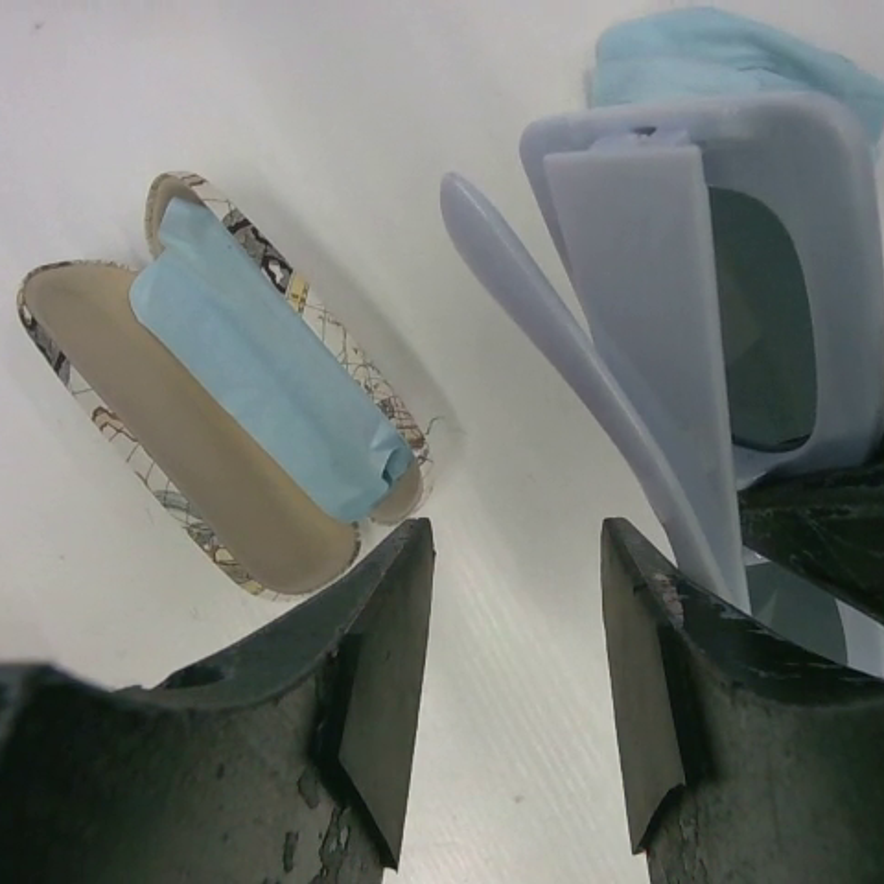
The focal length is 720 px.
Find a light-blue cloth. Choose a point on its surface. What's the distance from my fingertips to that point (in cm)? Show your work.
Where the fingertips would meet: pixel (513, 533), depth: about 14.9 cm
Light-blue cloth: pixel (205, 299), depth: about 29.6 cm
Forward = object depth - fingertip depth = 29.6 - 14.9 = 14.7 cm
Right of the fingertips: about -13.0 cm
Down from the fingertips: about -7.8 cm
Straight-line distance = sqrt(forward^2 + right^2 + down^2) = sqrt(14.7^2 + (-13.0)^2 + (-7.8)^2) = 21.1 cm
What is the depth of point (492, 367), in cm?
31.2
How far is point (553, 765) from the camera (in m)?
0.297
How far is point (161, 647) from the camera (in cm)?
29.2
